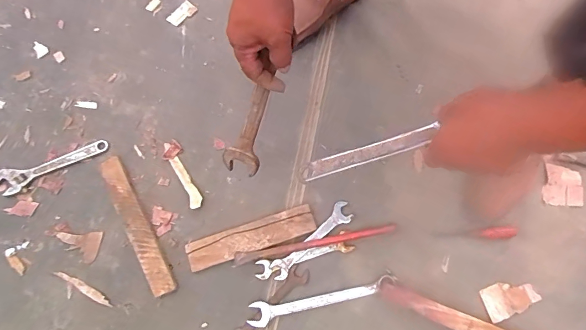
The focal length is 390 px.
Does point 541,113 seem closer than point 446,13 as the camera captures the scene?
Yes

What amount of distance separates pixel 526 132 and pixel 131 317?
62.3 cm

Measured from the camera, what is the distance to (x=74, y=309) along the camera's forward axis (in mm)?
648

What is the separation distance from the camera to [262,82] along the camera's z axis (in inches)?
18.22

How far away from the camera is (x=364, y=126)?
2.447ft

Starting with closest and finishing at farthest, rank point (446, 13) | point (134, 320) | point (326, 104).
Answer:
1. point (134, 320)
2. point (326, 104)
3. point (446, 13)

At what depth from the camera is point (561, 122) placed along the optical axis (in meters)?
0.310

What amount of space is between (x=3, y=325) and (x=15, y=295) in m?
0.047

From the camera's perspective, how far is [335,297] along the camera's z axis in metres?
0.648

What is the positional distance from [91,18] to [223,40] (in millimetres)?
248

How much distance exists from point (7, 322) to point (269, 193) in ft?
1.536

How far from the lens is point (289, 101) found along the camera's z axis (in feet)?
2.363

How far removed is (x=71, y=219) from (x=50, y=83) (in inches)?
10.15

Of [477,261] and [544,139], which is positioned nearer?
[544,139]

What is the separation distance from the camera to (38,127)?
0.719 m

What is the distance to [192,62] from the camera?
0.753 meters

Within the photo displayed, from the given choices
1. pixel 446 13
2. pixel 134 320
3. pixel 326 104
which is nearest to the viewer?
pixel 134 320

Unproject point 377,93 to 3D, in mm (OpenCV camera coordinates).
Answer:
(166, -140, 766)

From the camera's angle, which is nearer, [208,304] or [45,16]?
[208,304]

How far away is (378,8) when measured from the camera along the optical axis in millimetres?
790

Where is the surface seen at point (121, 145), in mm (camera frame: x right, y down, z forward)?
(-306, -34, 712)

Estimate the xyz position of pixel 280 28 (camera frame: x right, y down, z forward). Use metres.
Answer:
(-0.012, -0.137, 0.399)

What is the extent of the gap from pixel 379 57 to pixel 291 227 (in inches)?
14.91
